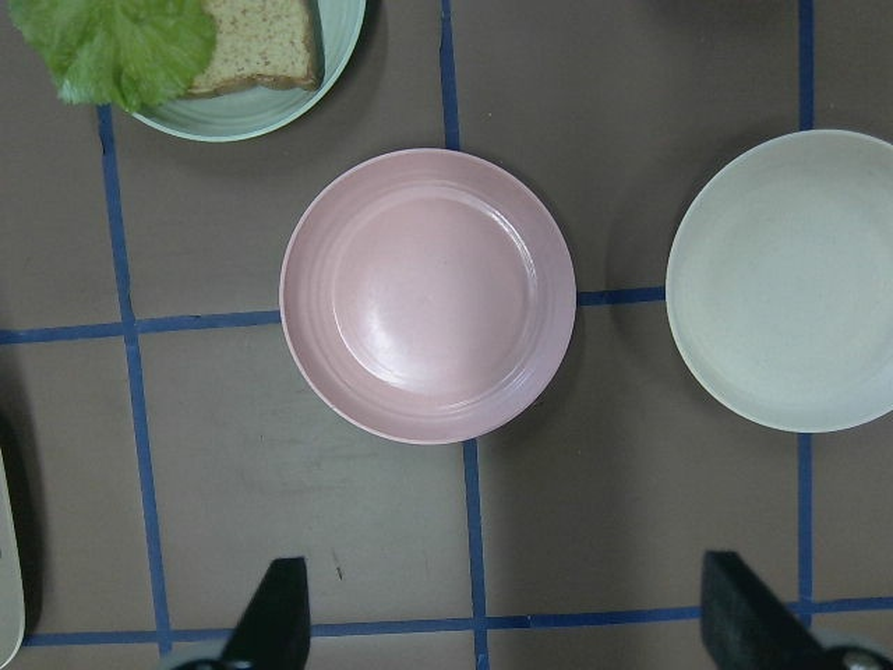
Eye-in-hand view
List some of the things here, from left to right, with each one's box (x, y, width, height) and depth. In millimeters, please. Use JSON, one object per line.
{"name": "green lettuce leaf", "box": [10, 0, 206, 112], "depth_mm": 421}
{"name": "light green plate", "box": [134, 0, 232, 142], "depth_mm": 446}
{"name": "bread slice", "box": [187, 0, 137, 96], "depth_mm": 427}
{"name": "pink plate", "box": [279, 149, 297, 295], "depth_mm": 464}
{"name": "white bowl", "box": [666, 130, 227, 303], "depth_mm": 451}

